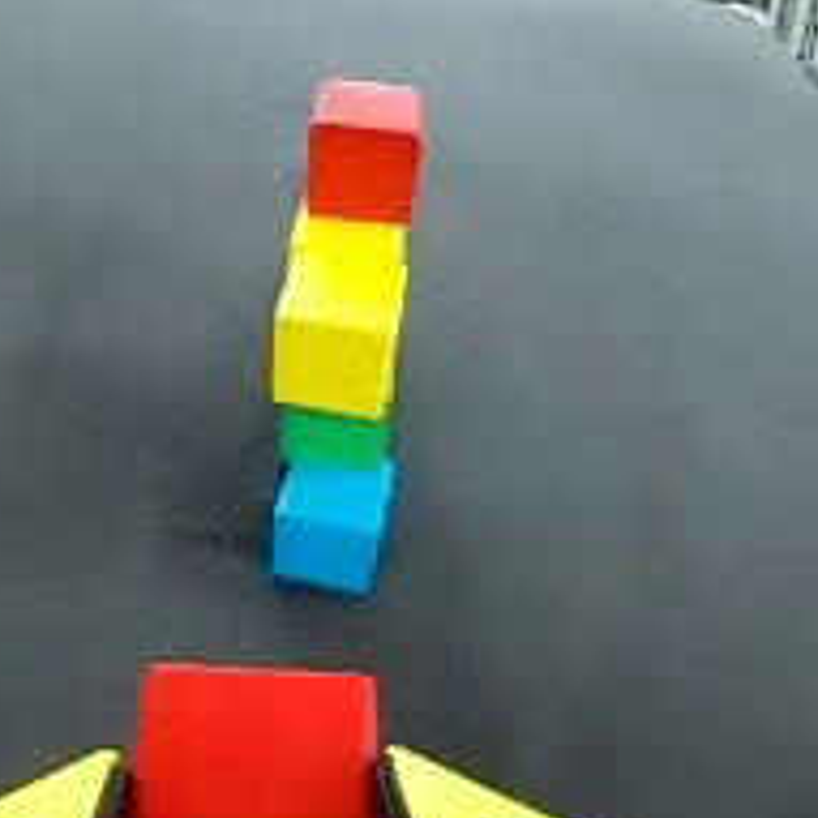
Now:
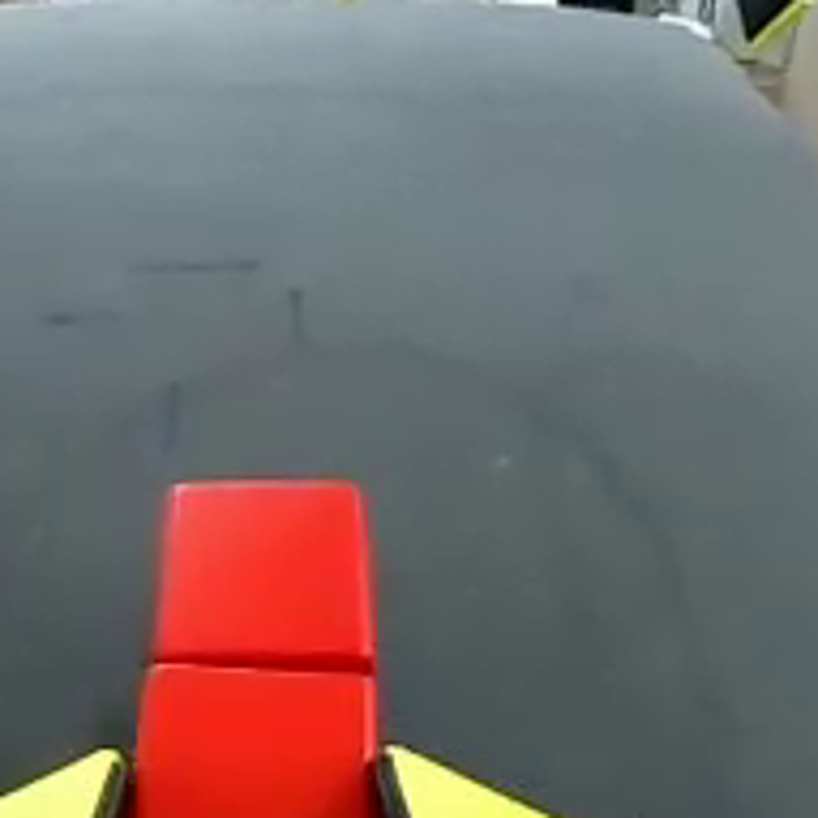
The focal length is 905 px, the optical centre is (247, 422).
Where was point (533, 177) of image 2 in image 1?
[589, 93]
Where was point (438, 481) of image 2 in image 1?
[484, 248]
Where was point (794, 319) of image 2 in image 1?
[782, 209]
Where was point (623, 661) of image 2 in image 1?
[603, 365]
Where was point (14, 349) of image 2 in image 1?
[185, 142]
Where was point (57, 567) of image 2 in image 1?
[208, 260]
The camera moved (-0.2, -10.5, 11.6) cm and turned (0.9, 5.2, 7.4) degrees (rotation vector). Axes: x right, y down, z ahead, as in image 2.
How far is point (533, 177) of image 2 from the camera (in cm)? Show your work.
Same point in image 1: (589, 93)
Lens distortion: too large to triangulate
Depth by eye ≈ 43.9 cm
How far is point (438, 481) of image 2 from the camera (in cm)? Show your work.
Same point in image 1: (484, 248)
Lens distortion: too large to triangulate
Depth by eye ≈ 29.7 cm
